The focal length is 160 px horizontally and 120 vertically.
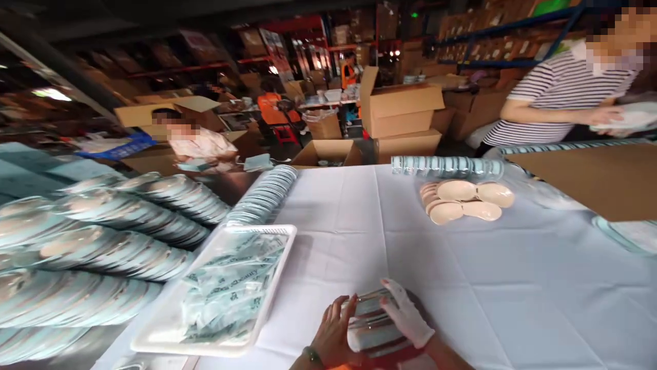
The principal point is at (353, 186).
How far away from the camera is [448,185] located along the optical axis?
64.7 cm

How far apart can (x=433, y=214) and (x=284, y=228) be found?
0.623 metres

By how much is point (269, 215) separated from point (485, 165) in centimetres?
115.3

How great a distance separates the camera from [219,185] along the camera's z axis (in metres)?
1.693

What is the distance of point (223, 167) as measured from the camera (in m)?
1.660

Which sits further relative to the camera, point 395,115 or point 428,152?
point 428,152

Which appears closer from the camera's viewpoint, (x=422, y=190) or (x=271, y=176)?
(x=422, y=190)

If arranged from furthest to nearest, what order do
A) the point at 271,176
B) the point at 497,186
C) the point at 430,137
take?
the point at 430,137 → the point at 271,176 → the point at 497,186

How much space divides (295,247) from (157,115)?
157.6cm

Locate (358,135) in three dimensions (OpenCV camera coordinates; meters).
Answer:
(0.106, -1.364, 3.266)

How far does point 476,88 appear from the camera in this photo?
2.609 m

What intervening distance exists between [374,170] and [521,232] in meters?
0.789

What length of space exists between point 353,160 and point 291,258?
1.377 m

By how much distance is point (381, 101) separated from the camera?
1.435 m

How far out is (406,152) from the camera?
1.924 metres

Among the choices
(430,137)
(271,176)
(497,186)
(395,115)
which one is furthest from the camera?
(430,137)

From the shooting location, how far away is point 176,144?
139.6cm

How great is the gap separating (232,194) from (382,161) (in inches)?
72.43

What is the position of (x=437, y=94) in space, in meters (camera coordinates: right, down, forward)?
(0.733, -1.056, 1.405)

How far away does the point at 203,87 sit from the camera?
3.151 metres

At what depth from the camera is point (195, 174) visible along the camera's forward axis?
1.456m

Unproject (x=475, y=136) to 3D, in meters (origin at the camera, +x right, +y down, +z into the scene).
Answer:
(1.659, -0.894, 2.196)
